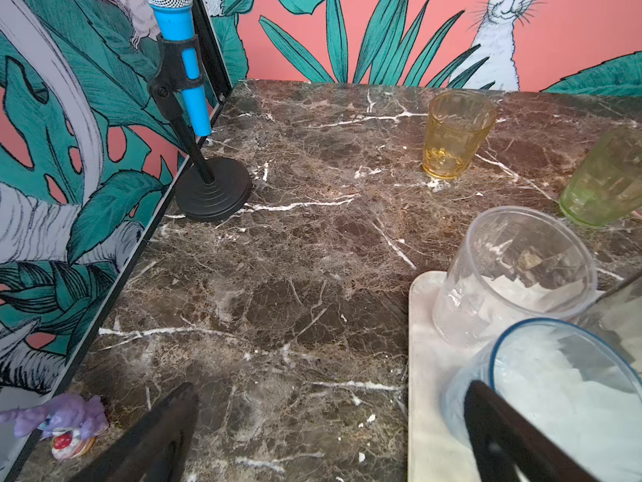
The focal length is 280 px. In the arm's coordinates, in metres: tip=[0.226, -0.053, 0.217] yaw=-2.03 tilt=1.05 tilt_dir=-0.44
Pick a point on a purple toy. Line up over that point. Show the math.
Purple toy: pixel (57, 420)
Going straight down, the gripper lands at: (331, 422)
Offset right in the picture ~ -0.236 m
Offset up in the picture ~ 0.003 m
Picture right, in the arm's axes = (cos(yaw), sin(yaw)) = (cos(-2.03), sin(-2.03)) = (-0.443, -0.896)
Picture up, in the arm's axes = (-sin(yaw), cos(yaw)) = (0.896, -0.443)
Move = offset right * picture right + offset up * picture up = -0.236 * (-0.443, -0.896) + 0.003 * (0.896, -0.443) = (0.107, 0.210) m
Goal = tip + move = (0.226, -0.053) + (0.107, 0.210) = (0.333, 0.157) m
Distance to move = sqrt(0.107**2 + 0.210**2) = 0.236 m
Already lined up (within 0.02 m)? 0.236 >= 0.02, so no
